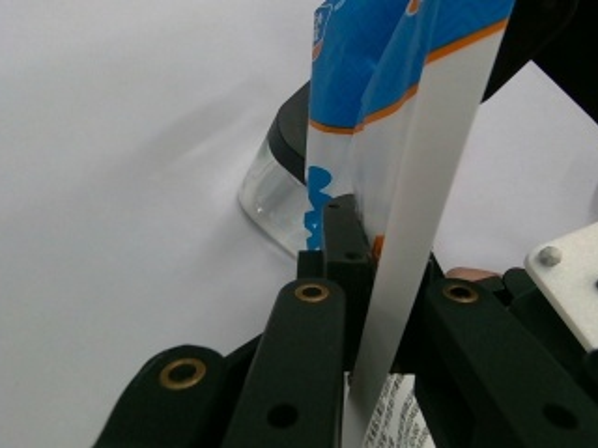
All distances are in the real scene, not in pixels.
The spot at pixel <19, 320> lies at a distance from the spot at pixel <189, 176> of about 109 mm.
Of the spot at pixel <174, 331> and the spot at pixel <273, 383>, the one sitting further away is the spot at pixel <174, 331>.
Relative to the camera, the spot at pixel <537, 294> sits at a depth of 127 mm.
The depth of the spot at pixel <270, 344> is 62 mm.
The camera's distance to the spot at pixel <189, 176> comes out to 243 mm.
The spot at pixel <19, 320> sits 186 mm from the camera.
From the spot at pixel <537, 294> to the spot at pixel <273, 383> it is 108 mm.
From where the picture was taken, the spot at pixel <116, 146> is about 234 mm away.
